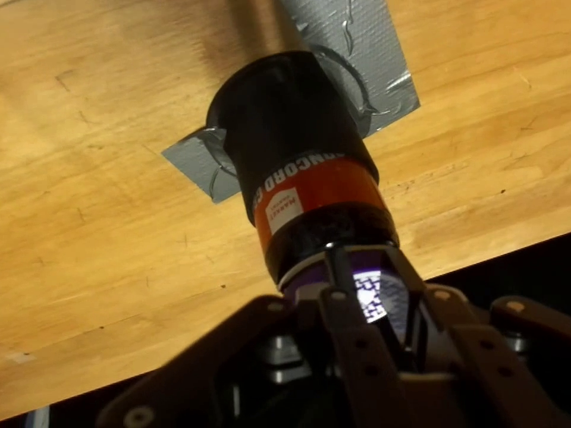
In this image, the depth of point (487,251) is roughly 536 millimetres.
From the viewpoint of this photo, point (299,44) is 250 millimetres away.
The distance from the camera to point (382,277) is 196 millimetres.
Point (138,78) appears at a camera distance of 242 millimetres.
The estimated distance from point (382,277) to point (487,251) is 398 millimetres.
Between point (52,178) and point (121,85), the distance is 86 millimetres.
